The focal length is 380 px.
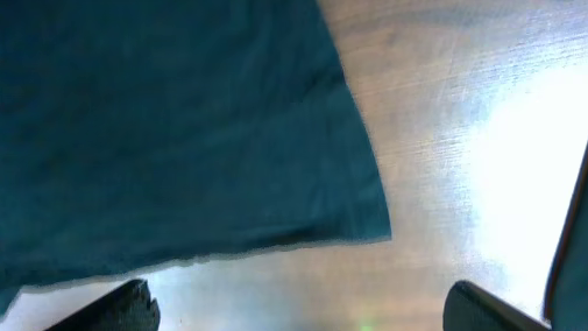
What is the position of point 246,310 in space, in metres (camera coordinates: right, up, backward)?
(-0.047, -0.144, -0.376)

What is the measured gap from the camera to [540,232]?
273 mm

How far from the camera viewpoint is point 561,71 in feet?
0.71

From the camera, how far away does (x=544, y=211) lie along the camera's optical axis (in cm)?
26.4

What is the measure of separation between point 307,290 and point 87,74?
0.25 m

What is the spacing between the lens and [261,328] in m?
0.39

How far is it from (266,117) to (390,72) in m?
0.09

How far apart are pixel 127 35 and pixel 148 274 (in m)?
0.23

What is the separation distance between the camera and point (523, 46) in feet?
0.70

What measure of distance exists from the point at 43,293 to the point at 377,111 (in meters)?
0.41

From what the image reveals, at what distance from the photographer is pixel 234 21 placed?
0.23 m

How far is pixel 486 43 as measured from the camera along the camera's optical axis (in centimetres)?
21.5

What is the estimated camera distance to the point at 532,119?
233 mm

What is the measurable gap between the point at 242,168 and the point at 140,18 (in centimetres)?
12.3

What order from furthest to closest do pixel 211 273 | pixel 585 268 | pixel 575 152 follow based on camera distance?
pixel 211 273 → pixel 585 268 → pixel 575 152

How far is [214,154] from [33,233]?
0.22m

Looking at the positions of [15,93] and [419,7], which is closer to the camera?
[419,7]

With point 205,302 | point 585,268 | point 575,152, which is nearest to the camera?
point 575,152

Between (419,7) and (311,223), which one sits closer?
(419,7)

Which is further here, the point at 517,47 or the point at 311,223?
the point at 311,223

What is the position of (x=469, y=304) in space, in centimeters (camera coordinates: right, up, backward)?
(3.9, -3.0, -8.2)

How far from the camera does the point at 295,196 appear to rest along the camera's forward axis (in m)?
0.29

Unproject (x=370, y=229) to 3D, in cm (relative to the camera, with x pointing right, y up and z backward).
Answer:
(6.1, -5.0, -29.7)
